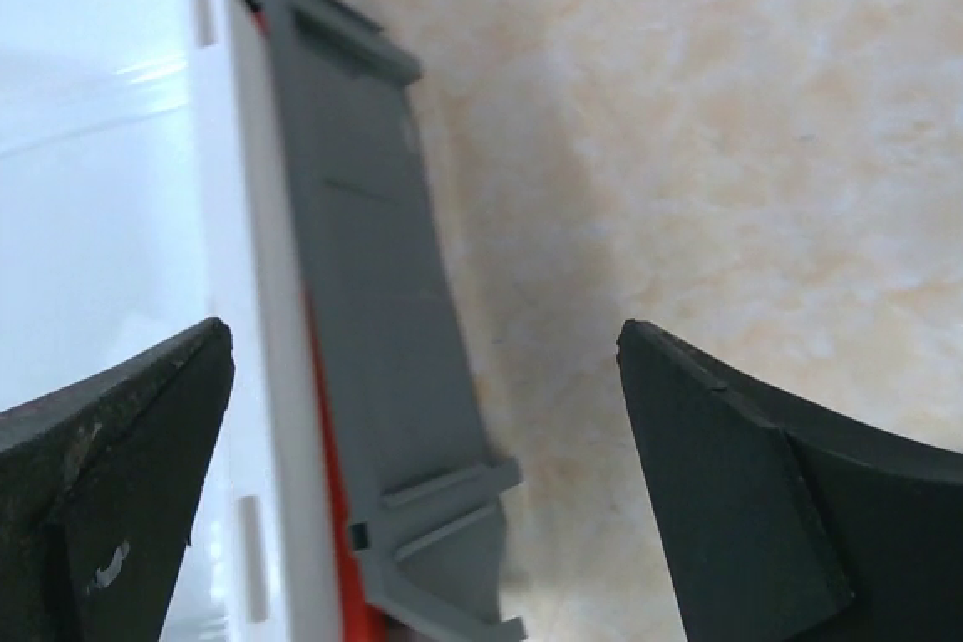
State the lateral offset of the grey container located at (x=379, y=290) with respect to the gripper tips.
Approximately 1.4 in left.
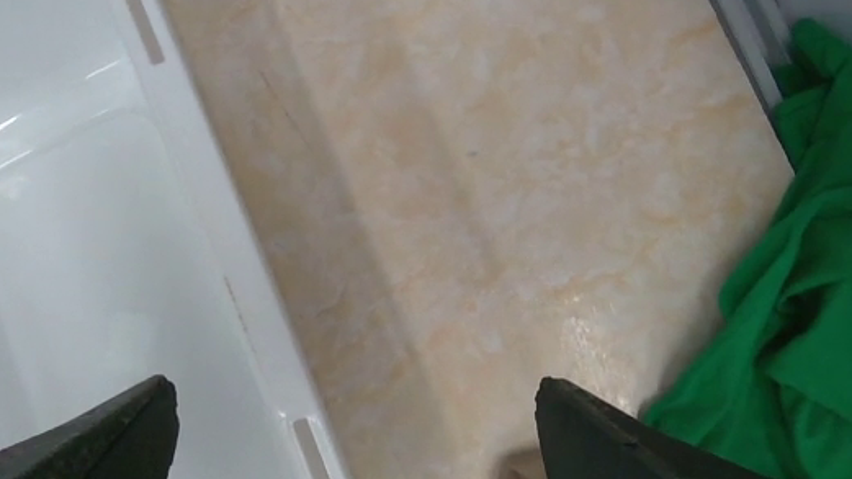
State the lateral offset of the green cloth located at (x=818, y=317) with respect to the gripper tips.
Approximately 9.4 in right.
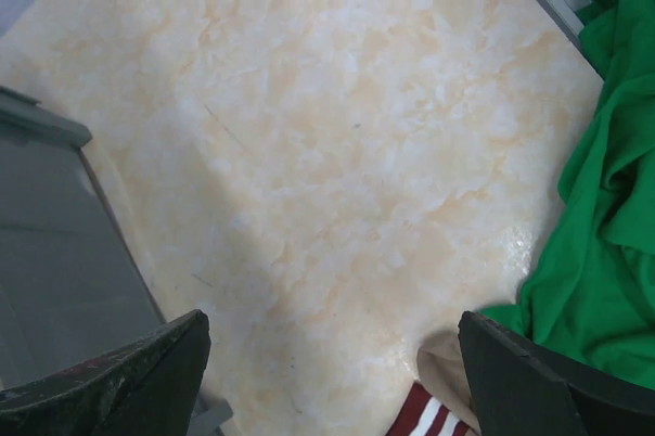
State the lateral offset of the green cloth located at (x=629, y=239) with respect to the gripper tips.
Approximately 7.5 in right.
